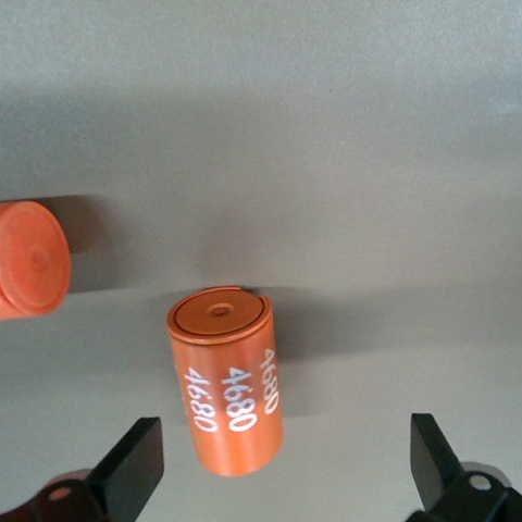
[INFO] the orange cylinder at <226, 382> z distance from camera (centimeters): 17.5
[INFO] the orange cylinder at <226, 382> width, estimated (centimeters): 4.2
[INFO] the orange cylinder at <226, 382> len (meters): 0.089
